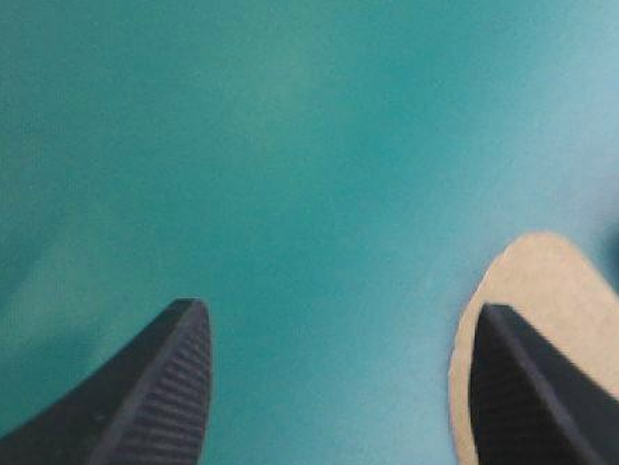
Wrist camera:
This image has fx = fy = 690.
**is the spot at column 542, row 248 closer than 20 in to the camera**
Yes

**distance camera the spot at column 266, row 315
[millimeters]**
338 mm

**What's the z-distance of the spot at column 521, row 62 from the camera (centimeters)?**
37.5 cm

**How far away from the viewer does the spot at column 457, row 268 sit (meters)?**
0.332 m

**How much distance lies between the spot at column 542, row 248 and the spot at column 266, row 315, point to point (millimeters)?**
132 mm

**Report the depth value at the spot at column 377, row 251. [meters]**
0.343 m

